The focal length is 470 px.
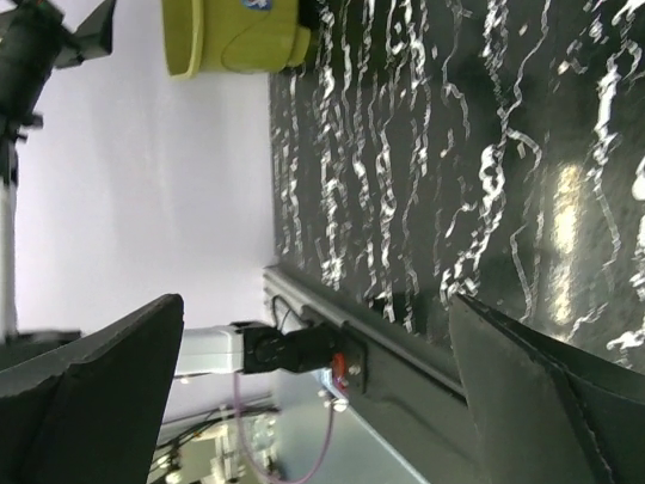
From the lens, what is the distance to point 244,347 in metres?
0.622

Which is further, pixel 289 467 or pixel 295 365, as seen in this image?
pixel 289 467

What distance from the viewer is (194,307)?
92.5 cm

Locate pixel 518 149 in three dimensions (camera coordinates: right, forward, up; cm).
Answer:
(15.4, 36.5, 7.2)

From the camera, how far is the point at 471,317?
0.128 meters

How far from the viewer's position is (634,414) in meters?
0.062

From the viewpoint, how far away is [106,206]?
82.1 centimetres

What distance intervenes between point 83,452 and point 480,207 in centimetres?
37.7

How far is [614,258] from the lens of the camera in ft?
1.004

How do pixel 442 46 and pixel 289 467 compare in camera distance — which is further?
pixel 289 467

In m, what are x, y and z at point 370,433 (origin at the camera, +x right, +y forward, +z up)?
(0.065, 0.627, -0.256)

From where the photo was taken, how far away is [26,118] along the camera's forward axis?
51.6cm

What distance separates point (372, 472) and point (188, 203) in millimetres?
558

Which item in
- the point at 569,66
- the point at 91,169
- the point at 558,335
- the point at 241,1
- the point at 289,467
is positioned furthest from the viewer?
the point at 289,467

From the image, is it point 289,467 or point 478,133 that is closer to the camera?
point 478,133

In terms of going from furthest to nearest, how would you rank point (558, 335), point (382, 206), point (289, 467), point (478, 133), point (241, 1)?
1. point (289, 467)
2. point (241, 1)
3. point (382, 206)
4. point (478, 133)
5. point (558, 335)

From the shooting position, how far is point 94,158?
2.617ft

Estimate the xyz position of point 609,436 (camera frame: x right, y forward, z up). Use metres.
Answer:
(0.042, 0.068, -0.028)

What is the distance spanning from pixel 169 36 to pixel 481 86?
61.3cm

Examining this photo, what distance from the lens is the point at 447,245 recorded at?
0.453 m

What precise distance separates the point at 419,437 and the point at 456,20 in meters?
0.431

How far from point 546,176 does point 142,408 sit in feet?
1.068
